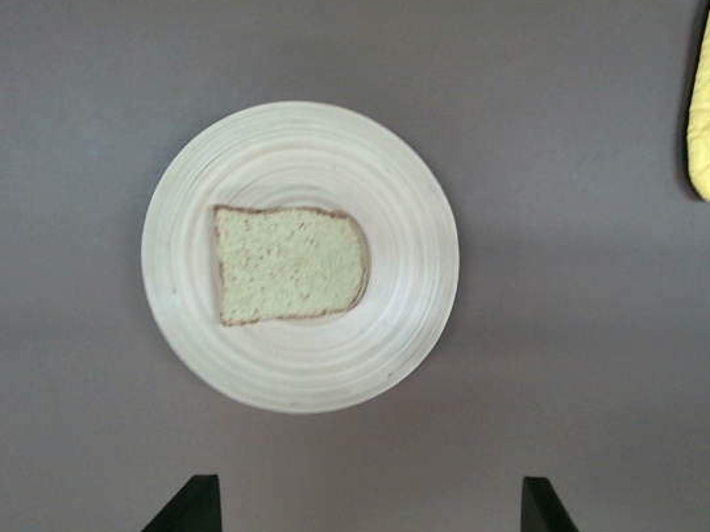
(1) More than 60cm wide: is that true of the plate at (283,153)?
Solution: no
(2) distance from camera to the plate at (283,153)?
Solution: 48.6cm.
